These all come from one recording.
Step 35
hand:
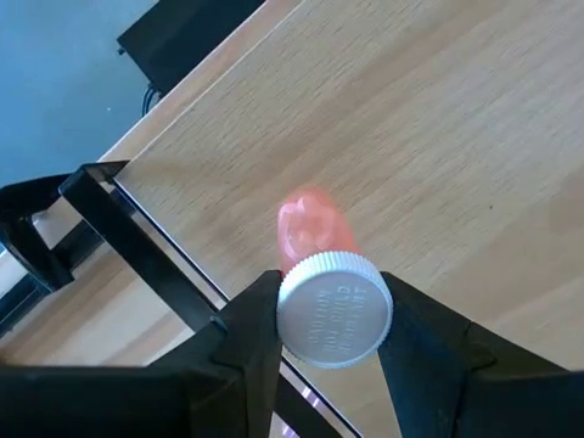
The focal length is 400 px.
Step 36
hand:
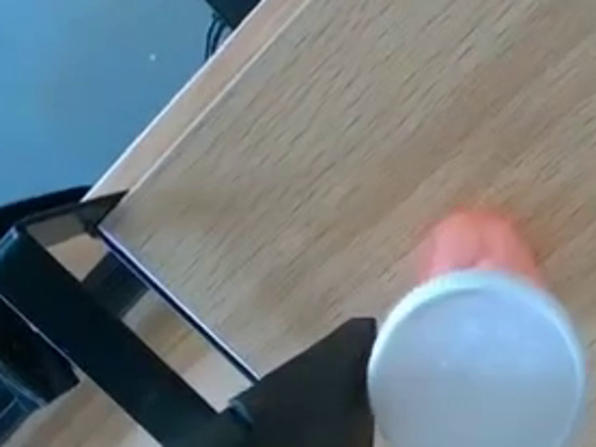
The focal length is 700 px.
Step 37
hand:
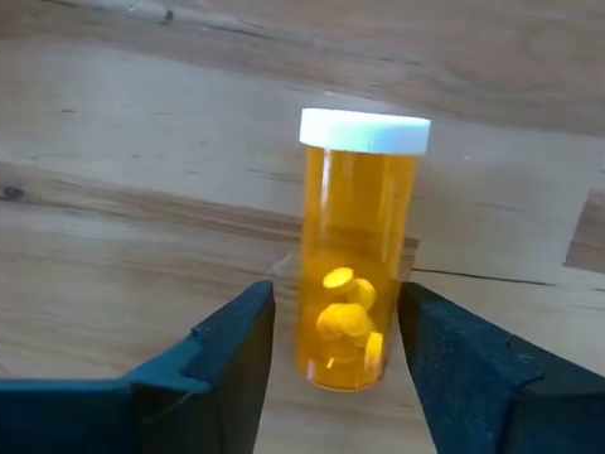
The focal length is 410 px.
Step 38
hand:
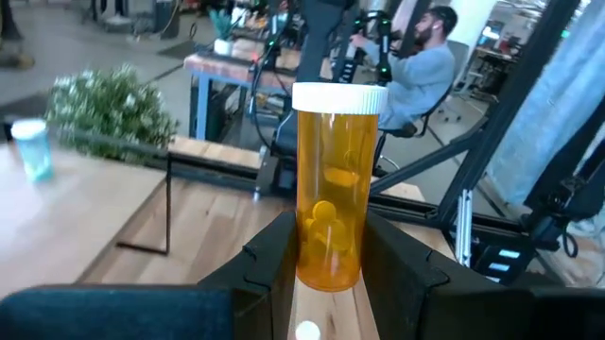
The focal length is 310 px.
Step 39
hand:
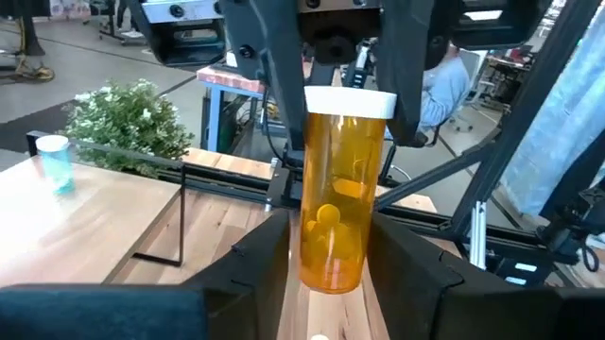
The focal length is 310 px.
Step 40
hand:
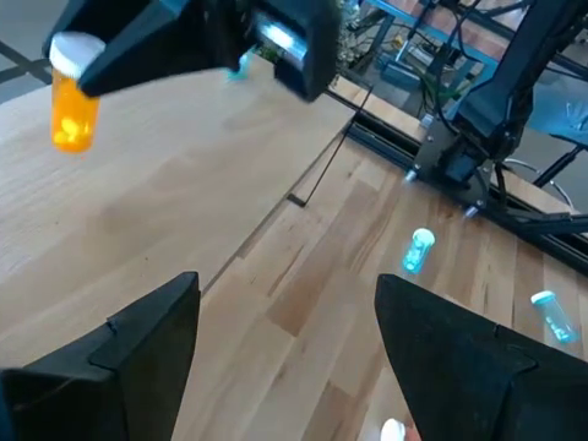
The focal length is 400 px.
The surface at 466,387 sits 7.2 centimetres from the camera.
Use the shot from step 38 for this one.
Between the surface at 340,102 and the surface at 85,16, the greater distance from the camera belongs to the surface at 85,16.
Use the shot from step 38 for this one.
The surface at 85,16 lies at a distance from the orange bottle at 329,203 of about 657.5 centimetres.
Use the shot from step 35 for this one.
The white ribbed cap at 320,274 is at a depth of 8.0 centimetres.
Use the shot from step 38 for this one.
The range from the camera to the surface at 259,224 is 57.3 centimetres.
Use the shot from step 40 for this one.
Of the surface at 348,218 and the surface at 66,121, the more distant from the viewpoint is the surface at 348,218.
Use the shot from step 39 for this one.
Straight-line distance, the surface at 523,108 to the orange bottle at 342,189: 56.6 centimetres.
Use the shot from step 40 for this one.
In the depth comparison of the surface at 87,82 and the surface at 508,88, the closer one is the surface at 87,82.
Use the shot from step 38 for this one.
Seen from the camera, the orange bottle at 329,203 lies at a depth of 9.2 centimetres.
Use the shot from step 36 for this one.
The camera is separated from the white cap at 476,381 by 7.7 centimetres.
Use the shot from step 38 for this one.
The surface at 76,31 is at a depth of 432.9 centimetres.
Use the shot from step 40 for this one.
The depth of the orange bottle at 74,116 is 19.5 centimetres.
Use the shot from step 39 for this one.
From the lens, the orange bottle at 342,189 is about 10.0 centimetres away.
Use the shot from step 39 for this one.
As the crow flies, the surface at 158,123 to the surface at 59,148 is 18.5 centimetres.
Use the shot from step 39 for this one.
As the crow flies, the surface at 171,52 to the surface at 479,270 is 16.0 centimetres.
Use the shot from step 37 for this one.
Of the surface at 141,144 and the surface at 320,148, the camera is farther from the surface at 141,144.
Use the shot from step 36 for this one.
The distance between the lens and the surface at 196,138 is 14.6 centimetres.
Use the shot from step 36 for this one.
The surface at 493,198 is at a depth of 13.3 centimetres.
